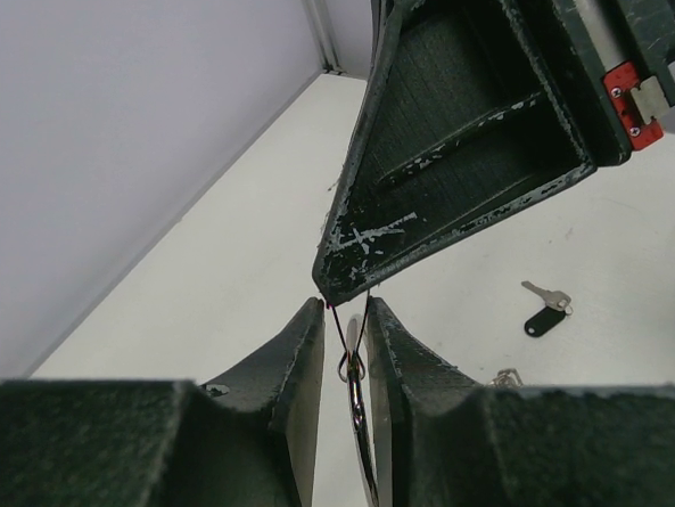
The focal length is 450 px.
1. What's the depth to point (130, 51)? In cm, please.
61.1 cm
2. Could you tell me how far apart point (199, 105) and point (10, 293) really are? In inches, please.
15.0 in
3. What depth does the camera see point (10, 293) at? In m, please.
0.591 m
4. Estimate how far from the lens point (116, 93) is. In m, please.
0.614 m
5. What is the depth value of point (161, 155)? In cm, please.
69.6 cm
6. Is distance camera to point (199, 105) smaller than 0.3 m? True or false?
false
